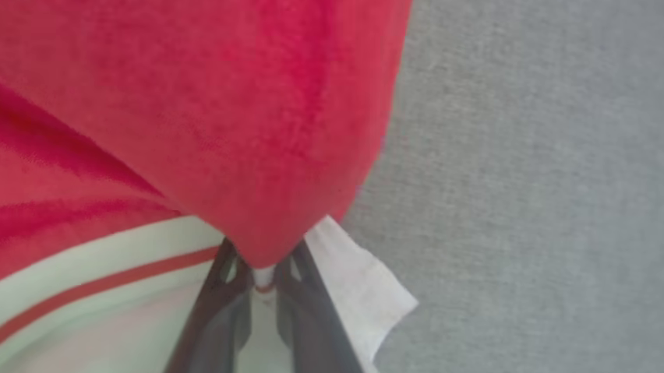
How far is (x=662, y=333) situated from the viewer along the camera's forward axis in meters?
0.159

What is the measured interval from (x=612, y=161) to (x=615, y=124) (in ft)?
0.042

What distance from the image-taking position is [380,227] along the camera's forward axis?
11.8 centimetres

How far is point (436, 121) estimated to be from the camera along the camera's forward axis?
0.121m

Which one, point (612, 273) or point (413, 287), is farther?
point (612, 273)

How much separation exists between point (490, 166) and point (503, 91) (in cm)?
2.4

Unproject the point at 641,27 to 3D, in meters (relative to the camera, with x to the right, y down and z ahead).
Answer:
(0.107, -0.055, 0.144)

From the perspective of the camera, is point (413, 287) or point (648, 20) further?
point (648, 20)

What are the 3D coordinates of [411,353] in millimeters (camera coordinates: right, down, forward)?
(25, 54, 125)

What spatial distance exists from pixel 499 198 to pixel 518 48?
4.7cm

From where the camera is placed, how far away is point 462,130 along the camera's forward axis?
124 mm

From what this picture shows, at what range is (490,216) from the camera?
0.129m

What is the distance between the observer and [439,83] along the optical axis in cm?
12.1

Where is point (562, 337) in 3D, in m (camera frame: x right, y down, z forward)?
(0.082, 0.054, 0.143)

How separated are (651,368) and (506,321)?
0.255 ft

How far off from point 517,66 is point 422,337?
3.59 inches

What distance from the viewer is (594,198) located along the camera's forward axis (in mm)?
141

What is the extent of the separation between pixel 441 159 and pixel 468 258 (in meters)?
0.033

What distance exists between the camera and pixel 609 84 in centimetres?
14.0

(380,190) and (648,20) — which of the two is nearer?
(380,190)

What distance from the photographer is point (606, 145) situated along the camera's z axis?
0.464 ft
